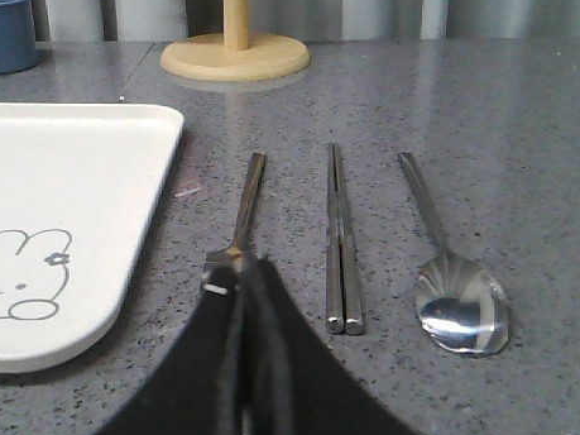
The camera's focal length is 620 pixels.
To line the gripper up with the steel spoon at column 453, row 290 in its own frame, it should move 0.089 m to the right and 0.081 m down.
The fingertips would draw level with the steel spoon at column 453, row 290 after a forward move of 0.129 m.
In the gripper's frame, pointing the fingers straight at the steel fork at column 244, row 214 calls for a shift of 0.001 m to the right and 0.081 m down.
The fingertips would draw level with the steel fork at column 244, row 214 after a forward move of 0.198 m.
